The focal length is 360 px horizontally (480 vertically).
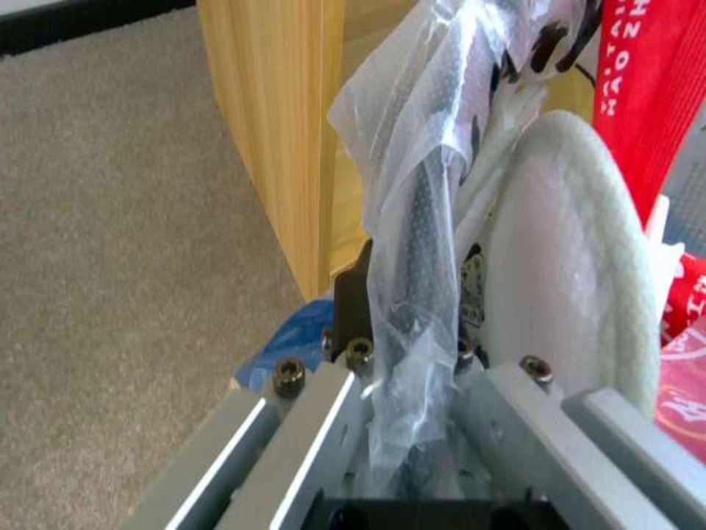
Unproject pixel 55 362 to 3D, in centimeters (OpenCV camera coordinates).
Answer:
(-36.4, 8.7, 43.7)

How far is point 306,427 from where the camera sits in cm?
7.6

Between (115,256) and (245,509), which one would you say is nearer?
(245,509)

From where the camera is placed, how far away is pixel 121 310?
0.472 m

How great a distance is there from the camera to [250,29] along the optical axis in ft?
1.218

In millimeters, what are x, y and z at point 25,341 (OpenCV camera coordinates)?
(-410, 70, 447)

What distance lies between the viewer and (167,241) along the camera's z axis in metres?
0.524

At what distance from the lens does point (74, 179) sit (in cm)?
55.8

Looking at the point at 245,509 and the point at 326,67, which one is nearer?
the point at 245,509

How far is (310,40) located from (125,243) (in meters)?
0.407

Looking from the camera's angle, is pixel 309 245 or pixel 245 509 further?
pixel 309 245

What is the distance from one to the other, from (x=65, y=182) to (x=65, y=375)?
25.2cm

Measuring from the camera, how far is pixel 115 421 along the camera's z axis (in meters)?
0.414

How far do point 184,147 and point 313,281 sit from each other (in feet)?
1.114

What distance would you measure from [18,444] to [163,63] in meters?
0.538

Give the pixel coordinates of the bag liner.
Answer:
[419, 185]

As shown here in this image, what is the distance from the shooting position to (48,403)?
418 mm

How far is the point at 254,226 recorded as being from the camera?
549 mm
